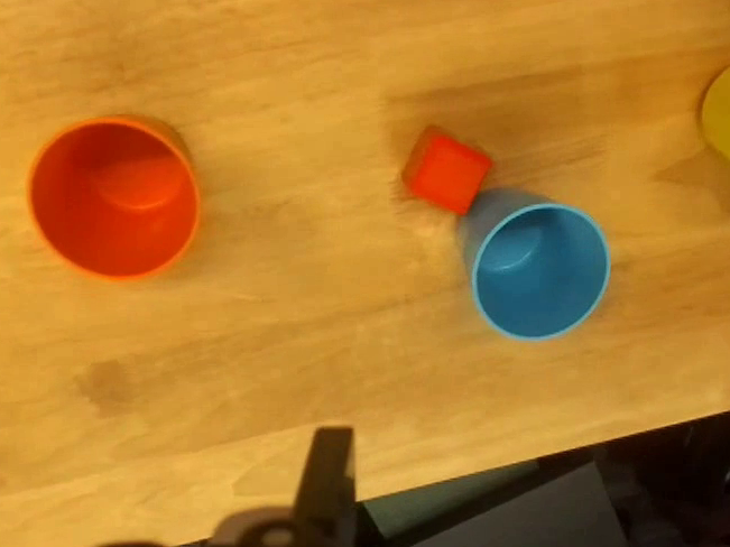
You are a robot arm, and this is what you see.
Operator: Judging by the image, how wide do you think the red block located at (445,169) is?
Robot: It's about 4.3 cm across.
